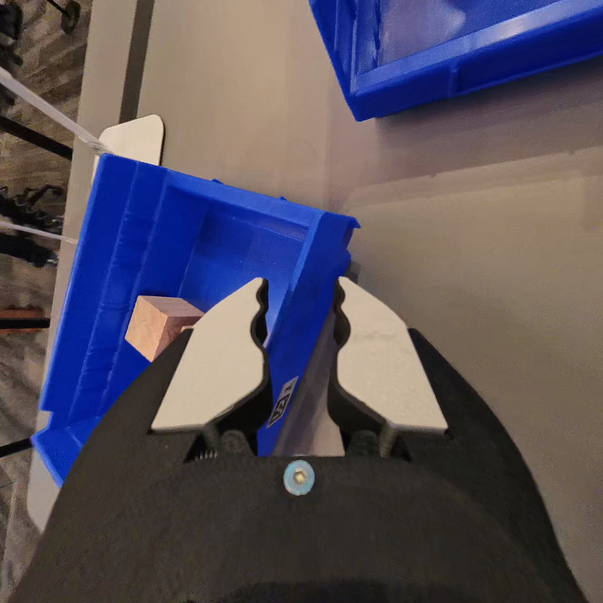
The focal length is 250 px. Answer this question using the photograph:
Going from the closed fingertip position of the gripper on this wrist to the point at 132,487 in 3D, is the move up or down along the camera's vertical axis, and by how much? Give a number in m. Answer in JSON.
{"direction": "down", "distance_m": 0.048}

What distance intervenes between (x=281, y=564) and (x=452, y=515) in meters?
0.030

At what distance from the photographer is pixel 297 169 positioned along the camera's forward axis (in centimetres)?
24.5

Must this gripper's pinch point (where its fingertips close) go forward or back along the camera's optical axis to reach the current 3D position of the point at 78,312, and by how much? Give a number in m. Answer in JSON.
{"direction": "forward", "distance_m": 0.097}

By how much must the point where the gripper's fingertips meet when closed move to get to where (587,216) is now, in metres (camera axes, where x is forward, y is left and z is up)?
(0.010, -0.172, 0.041)

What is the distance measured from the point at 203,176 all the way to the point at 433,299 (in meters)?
0.285

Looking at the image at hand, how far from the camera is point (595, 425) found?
147 mm

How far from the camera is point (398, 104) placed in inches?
7.00

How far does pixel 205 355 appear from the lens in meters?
0.080

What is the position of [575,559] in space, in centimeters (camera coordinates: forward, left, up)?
(14.8, -16.0, -15.1)

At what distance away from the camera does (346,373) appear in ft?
0.246

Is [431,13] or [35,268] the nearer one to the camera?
[431,13]

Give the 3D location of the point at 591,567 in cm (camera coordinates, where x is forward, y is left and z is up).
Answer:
(14.5, -16.6, -15.2)

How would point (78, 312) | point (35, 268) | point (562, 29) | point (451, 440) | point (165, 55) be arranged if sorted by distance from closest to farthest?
point (451, 440), point (562, 29), point (78, 312), point (165, 55), point (35, 268)

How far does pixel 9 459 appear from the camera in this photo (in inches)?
88.98

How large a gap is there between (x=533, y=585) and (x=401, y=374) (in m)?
0.042

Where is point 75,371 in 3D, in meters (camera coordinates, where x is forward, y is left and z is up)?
(0.254, 0.227, -0.070)

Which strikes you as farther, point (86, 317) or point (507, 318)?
point (86, 317)

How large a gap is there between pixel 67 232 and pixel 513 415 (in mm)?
655

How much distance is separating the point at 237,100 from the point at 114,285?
0.790 feet

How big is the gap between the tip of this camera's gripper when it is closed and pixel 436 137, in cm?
16.1

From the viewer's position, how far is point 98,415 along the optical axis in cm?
28.7

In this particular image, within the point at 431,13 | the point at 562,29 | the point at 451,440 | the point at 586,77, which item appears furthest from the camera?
the point at 431,13

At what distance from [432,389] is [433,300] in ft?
0.445

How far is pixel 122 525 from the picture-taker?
0.140 feet

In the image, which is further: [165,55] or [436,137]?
[165,55]

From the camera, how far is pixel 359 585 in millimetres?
37
